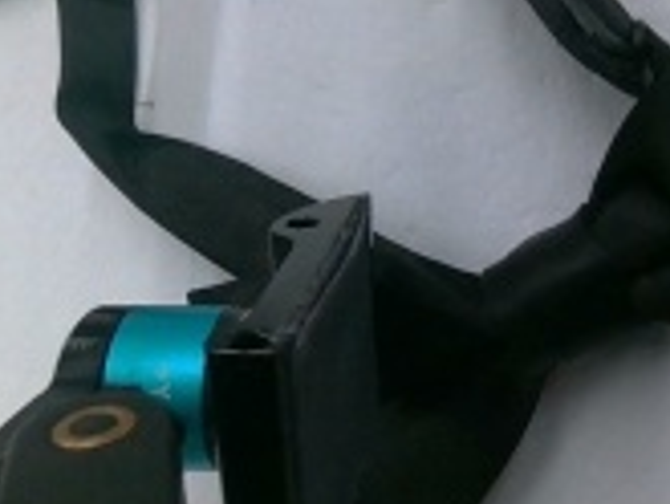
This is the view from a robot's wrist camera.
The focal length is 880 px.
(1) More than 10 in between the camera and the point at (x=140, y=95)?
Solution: no
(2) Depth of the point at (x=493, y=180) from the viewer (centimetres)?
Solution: around 12.1 cm
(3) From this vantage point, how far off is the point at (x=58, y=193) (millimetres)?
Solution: around 150 mm
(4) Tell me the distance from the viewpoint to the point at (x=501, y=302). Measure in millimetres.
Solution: around 102 mm
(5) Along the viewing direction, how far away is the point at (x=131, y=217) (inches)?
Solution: around 5.7 in
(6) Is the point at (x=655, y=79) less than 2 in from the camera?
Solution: no
